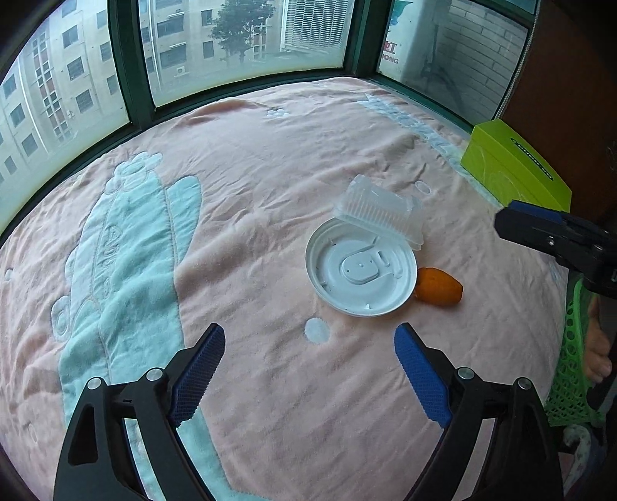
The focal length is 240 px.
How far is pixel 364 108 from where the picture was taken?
1.321 ft

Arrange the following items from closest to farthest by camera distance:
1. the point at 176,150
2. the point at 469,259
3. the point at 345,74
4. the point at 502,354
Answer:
the point at 502,354 < the point at 469,259 < the point at 176,150 < the point at 345,74

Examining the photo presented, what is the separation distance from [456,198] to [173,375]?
0.35 meters

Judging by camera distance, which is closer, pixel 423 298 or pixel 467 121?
pixel 423 298

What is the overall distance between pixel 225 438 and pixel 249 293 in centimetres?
11.8

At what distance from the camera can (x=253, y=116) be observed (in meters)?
0.34

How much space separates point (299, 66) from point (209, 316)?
65.2 centimetres

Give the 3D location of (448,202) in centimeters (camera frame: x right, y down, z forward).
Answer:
(18.7, -7.9, 27.0)

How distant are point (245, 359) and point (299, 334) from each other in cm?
4.5

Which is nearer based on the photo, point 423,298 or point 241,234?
point 423,298

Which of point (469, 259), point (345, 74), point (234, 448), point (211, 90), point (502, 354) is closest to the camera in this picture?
point (234, 448)

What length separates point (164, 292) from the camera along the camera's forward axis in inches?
6.98

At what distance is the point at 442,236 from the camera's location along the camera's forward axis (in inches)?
9.35

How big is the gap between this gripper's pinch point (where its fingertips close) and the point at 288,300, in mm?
60

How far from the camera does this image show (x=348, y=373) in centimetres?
16.1

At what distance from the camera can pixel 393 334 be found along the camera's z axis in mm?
178

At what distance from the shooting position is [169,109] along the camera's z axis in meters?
0.35

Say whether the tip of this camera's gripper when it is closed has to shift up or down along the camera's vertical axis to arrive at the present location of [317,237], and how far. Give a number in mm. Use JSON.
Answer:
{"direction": "up", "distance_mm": 57}

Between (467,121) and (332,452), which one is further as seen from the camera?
(467,121)

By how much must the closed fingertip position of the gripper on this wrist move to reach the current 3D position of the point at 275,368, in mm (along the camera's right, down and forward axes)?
(-23, 42, 29)

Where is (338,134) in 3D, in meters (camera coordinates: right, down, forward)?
(0.047, -0.198, 0.327)

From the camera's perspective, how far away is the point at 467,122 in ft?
1.48

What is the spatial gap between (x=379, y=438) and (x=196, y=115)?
509 millimetres

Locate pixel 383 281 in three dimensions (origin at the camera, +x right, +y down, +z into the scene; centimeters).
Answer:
(6.6, 1.6, 19.8)

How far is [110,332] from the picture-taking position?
0.15 metres

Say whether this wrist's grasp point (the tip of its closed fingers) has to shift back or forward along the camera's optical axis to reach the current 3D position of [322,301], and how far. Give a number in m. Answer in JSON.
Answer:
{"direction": "forward", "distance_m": 0.060}

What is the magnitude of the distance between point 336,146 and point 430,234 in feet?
0.58
